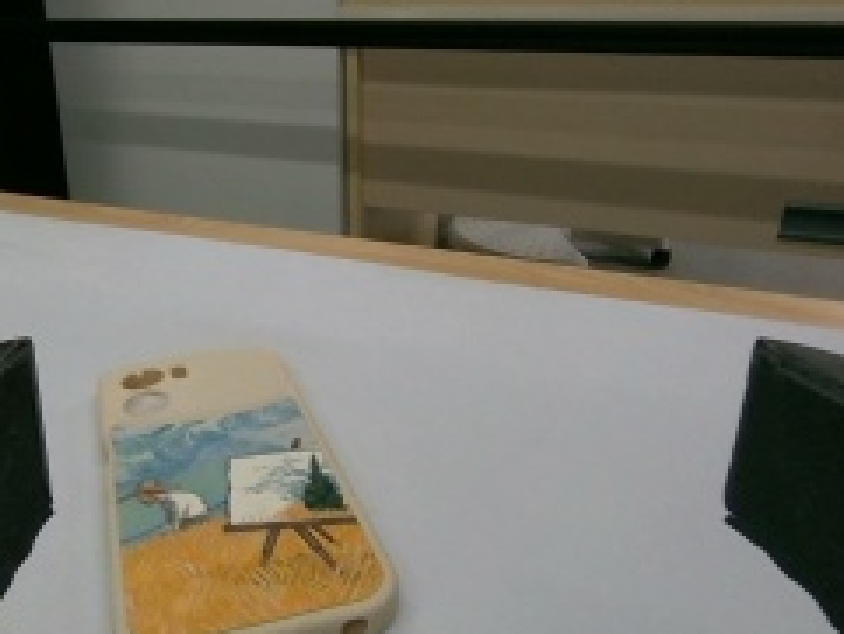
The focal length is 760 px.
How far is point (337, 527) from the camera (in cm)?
23.8
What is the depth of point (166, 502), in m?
0.251
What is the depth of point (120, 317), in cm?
41.2
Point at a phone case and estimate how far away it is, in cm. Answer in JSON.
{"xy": [253, 576], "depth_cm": 22.0}
